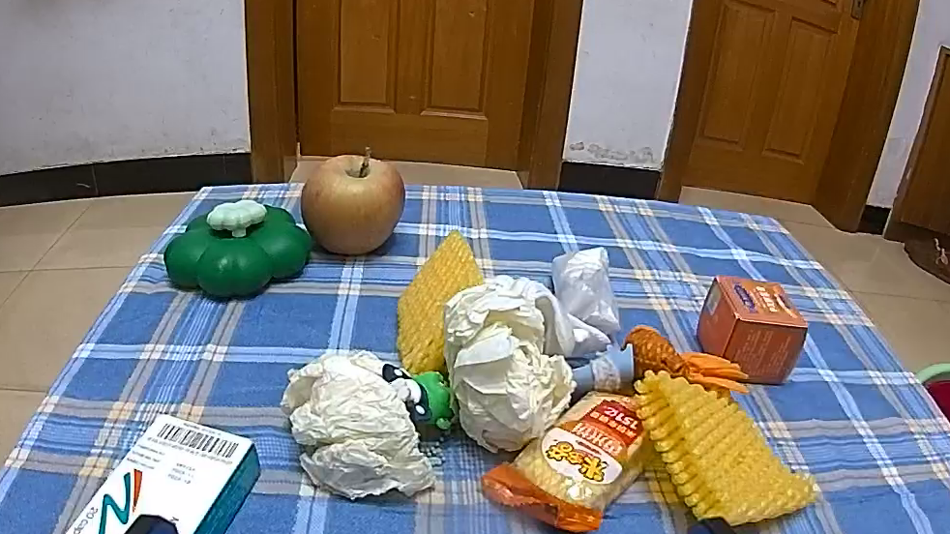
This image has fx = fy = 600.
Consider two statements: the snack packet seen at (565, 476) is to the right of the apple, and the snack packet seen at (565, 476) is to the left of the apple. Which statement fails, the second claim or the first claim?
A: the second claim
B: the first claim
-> A
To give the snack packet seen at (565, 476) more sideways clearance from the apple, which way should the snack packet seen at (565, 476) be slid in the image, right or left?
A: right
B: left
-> A
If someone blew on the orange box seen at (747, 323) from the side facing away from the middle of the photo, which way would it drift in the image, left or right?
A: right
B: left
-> B
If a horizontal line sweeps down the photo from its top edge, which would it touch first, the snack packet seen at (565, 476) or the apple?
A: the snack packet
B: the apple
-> B
